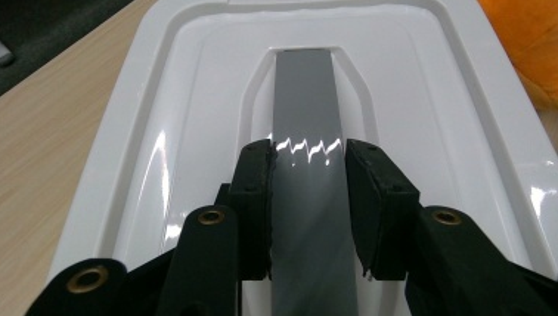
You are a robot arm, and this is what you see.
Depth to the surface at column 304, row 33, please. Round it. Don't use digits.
eight inches

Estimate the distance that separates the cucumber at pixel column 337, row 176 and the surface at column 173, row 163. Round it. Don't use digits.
cucumber not found

